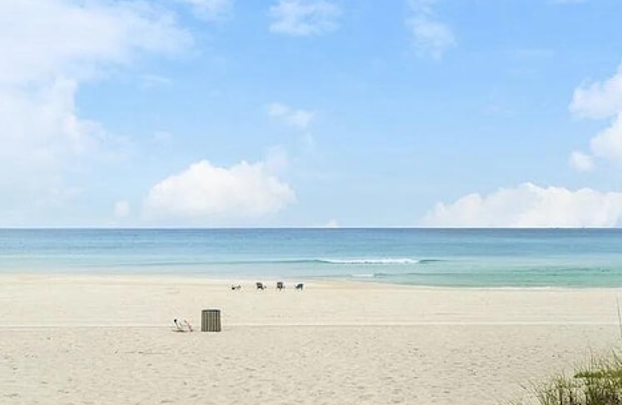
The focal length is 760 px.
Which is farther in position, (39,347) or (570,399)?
(39,347)

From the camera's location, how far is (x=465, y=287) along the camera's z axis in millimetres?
37793

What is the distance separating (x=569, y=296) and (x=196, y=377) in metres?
22.1

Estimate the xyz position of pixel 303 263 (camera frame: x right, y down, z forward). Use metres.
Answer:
(-0.68, 5.09, 63.80)

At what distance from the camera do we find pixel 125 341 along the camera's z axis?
16.0 m

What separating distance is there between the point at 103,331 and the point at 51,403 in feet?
25.9

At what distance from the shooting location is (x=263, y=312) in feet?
76.7

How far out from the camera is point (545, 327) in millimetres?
19429

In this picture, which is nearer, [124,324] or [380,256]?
[124,324]

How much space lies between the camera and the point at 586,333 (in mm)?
18092

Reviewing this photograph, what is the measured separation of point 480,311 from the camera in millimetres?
24406

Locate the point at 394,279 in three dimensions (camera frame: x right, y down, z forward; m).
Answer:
(4.78, 4.38, 43.71)

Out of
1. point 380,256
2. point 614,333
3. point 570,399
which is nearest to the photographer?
point 570,399

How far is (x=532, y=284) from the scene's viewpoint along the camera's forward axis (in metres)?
39.7

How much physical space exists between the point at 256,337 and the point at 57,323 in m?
6.65

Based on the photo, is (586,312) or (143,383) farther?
(586,312)

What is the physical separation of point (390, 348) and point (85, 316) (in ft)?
35.5

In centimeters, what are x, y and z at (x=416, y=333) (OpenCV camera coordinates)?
(243, 304, 1772)

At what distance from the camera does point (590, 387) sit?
8.40 meters

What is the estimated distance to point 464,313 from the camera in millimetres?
23597

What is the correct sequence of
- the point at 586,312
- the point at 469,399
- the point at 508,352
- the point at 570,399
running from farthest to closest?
the point at 586,312
the point at 508,352
the point at 469,399
the point at 570,399

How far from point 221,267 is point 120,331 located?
128 feet

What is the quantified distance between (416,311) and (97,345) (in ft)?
38.5
